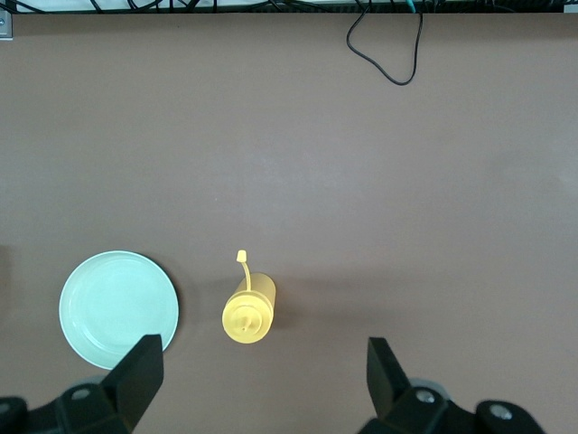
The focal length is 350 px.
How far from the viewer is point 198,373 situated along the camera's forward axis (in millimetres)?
597

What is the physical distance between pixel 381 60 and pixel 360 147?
0.155 meters

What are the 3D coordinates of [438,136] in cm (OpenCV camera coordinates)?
(25.1, -14.1, 59.4)

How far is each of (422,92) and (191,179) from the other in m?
0.422

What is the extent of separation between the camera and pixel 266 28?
0.595 meters

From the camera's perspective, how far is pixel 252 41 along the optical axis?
59.6 centimetres

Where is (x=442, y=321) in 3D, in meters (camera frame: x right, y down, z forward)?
(0.258, 0.175, 0.593)

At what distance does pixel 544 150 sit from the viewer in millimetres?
593

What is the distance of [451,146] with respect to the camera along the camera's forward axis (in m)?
0.594

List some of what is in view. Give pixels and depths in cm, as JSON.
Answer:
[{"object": "mint-green plate", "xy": [118, 309], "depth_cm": 59.0}, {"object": "yellow squeeze bottle", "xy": [248, 313], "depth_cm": 42.4}]

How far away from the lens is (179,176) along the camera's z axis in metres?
0.597

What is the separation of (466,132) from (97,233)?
2.155 ft

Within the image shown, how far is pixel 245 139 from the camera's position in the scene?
596 millimetres

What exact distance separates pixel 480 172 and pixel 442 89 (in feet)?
0.513

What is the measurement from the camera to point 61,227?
0.598 meters
